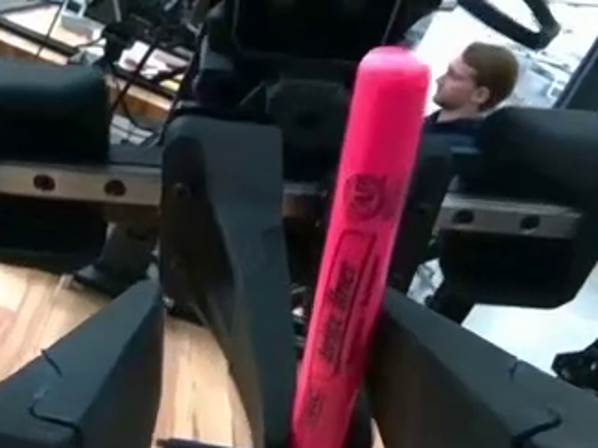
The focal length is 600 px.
Sideways adjustment for the pink highlighter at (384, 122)? No need to be exact. Reply in plain English. -> 0.01 metres to the right, approximately.
As viewed from the wrist camera, by how much is the pink highlighter above or below the gripper's line? No need to be exact. Reply in plain English. -> That's 0.04 metres up, gripper frame.
